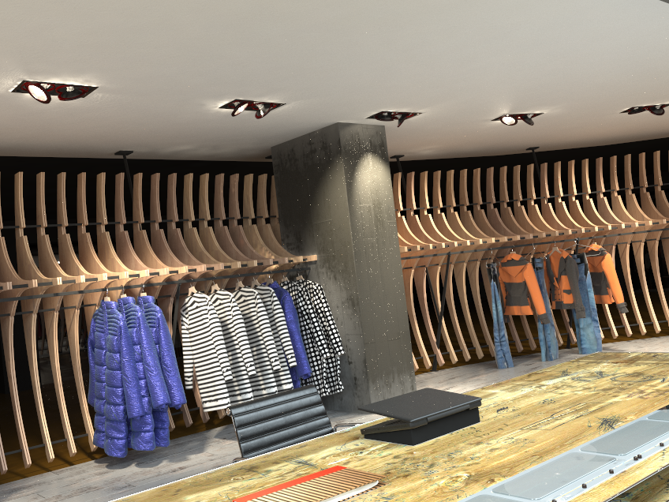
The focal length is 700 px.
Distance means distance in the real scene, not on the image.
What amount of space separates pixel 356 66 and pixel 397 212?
4.02m

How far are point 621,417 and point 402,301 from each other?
4647mm

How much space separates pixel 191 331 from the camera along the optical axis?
20.4ft

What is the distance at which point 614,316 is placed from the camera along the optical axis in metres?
13.0

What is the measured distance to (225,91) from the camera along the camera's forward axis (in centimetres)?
518

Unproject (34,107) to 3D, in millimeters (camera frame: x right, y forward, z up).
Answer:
(-2170, 4995, 1035)

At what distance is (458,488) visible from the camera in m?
1.80

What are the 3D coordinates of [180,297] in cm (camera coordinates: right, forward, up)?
(-153, 690, -46)

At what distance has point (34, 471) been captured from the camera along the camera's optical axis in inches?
230

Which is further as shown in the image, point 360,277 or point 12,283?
point 360,277

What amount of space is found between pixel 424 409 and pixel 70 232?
37.7ft

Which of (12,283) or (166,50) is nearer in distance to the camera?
(166,50)

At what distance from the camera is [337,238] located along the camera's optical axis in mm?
6792

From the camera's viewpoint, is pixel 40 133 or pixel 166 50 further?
pixel 40 133

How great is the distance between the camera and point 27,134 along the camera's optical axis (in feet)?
18.8

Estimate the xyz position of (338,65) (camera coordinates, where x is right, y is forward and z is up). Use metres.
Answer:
(0.02, 4.87, 1.29)

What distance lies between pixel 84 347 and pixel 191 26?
10.4m

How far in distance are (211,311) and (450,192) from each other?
14.1 ft

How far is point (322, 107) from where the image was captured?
6.03 m

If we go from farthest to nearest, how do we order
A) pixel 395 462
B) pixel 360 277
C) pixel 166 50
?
1. pixel 360 277
2. pixel 166 50
3. pixel 395 462

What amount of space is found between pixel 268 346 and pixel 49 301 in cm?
194

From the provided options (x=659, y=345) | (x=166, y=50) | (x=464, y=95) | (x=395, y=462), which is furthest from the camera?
(x=659, y=345)

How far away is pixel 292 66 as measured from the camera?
15.6 ft
